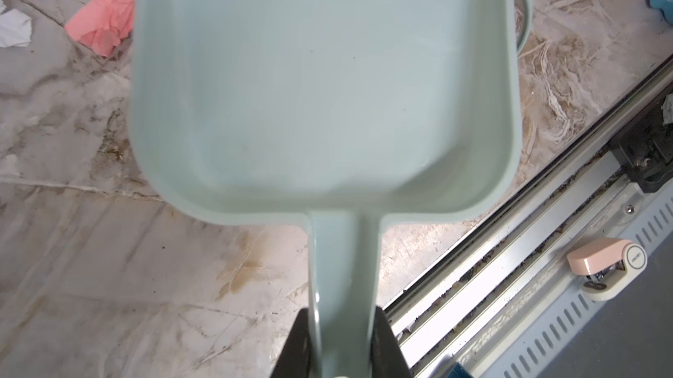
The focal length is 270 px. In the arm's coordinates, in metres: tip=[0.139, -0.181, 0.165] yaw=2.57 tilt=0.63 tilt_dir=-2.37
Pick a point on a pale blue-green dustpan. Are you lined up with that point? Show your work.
Pale blue-green dustpan: at (324, 107)
Spot straight below the gripper: (334, 329)
Offset right in the picture ≈ -0.004 m
Offset up in the picture ≈ 0.075 m
Picture right, in the arm's axes = (cos(yaw), sin(yaw)) = (cos(2.57), sin(2.57)) = (-0.841, 0.541)
Picture up, in the arm's axes = (-sin(yaw), cos(yaw)) = (-0.541, -0.841)
Move = offset right × picture right + offset up × picture up = -0.004 × (-0.841, 0.541) + 0.075 × (-0.541, -0.841) = (-0.037, -0.065) m
Target = tip + move = (0.139, -0.181) + (-0.037, -0.065) = (0.102, -0.246) m
Length of the move = √((-0.037)² + (-0.065)²) = 0.075 m
Lined up (within 0.02 m)? 0.075 ≥ 0.02, so no
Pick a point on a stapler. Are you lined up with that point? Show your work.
Stapler: at (611, 261)
Spot straight below the gripper: (334, 329)
Offset right in the picture ≈ 0.292 m
Offset up in the picture ≈ -0.007 m (as if seen from straight overhead; perspective puts the point's pixel above the landing spot)
Picture right, in the arm's axes = (cos(yaw), sin(yaw)) = (cos(2.57), sin(2.57)) = (-0.841, 0.541)
Picture up, in the arm's axes = (-sin(yaw), cos(yaw)) = (-0.541, -0.841)
Move = offset right × picture right + offset up × picture up = 0.292 × (-0.841, 0.541) + (-0.007) × (-0.541, -0.841) = (-0.242, 0.164) m
Target = tip + move = (0.139, -0.181) + (-0.242, 0.164) = (-0.103, -0.017) m
Length of the move = √((-0.242)² + 0.164²) = 0.292 m
Lined up (within 0.02 m)? 0.292 ≥ 0.02, so no
